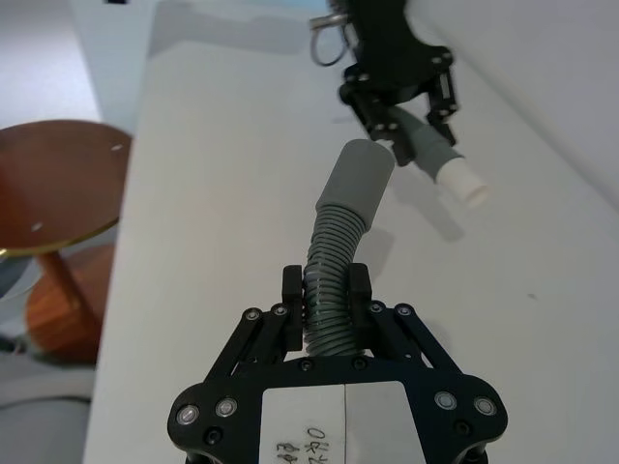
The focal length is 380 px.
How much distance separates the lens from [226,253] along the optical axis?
0.280 m

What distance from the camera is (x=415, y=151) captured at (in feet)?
0.847

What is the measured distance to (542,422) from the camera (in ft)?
0.745

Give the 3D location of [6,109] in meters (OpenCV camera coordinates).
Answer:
(-1.006, -0.404, 1.242)

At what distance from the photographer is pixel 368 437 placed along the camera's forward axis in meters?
0.095

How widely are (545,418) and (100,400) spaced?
0.257m

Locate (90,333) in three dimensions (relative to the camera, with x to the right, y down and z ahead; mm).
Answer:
(-450, 206, 767)

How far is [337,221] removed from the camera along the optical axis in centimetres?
17.2

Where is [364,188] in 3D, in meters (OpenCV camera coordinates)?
(0.025, -0.020, 0.178)

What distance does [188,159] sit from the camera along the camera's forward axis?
0.353 meters

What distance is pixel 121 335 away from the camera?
227 millimetres

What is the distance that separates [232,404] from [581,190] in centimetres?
39.6

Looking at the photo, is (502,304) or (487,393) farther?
(502,304)

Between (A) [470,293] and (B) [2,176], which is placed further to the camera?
(B) [2,176]

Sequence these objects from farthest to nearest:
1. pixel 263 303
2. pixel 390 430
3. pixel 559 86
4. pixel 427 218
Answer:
pixel 559 86
pixel 427 218
pixel 263 303
pixel 390 430

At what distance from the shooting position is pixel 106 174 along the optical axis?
0.645 metres

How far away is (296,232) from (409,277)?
96 millimetres

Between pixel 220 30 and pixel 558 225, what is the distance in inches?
20.87

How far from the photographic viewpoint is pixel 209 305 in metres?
0.247

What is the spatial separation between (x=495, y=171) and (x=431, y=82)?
15.5cm

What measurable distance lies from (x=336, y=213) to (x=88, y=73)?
1.567 meters

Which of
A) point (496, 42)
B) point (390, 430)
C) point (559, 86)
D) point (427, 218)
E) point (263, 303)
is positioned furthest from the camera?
point (496, 42)

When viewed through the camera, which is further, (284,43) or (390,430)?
(284,43)
